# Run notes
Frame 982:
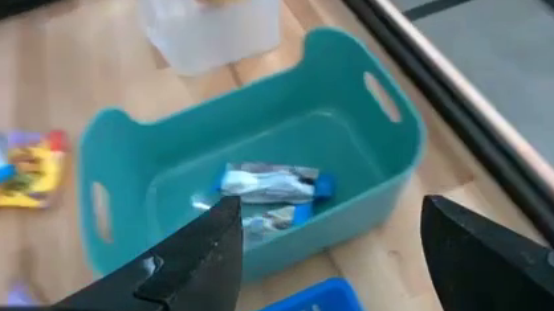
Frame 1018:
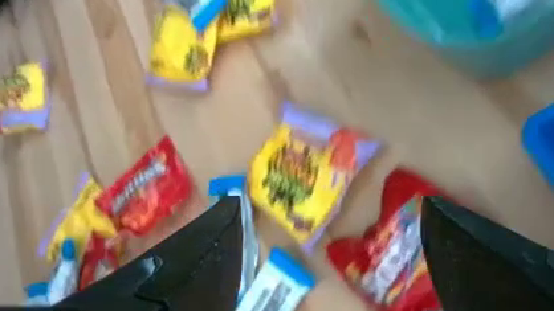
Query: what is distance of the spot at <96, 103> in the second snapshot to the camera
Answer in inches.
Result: 16.3 inches.
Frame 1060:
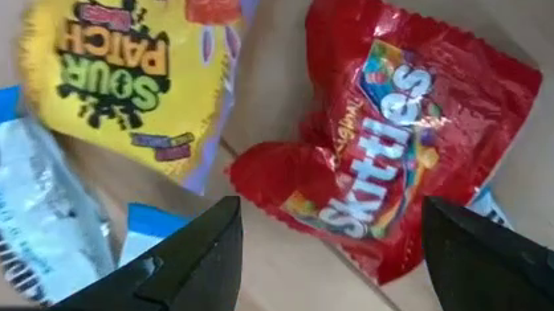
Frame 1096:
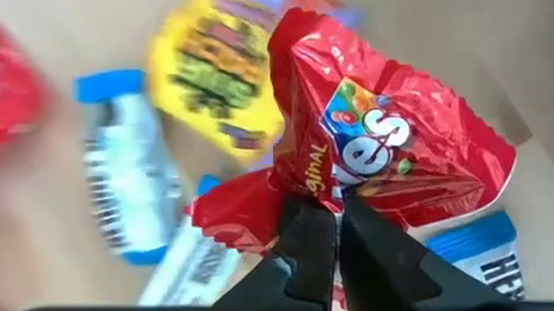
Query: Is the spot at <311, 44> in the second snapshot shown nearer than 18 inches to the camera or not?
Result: Yes.
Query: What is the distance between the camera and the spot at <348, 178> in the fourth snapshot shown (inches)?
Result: 4.0 inches.
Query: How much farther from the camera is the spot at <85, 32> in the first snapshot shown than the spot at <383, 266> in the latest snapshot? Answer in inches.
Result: 17.3 inches.
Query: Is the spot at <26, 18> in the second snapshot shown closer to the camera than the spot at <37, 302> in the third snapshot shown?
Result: No.
